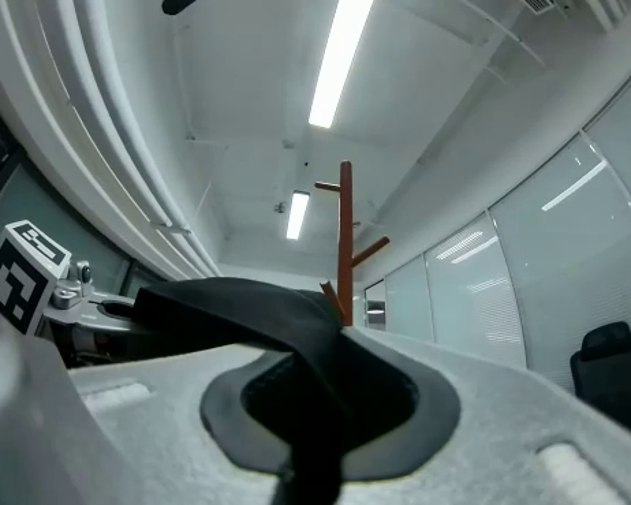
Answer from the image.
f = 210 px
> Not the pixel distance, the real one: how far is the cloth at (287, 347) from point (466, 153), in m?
2.79 m.
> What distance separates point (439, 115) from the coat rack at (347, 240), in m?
2.47 m.
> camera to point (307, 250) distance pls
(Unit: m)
4.53 m.
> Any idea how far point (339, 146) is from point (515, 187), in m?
2.04 m.
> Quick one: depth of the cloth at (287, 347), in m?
0.09 m.
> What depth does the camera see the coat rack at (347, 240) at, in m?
0.47 m.
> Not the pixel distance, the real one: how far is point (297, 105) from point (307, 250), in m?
3.06 m.
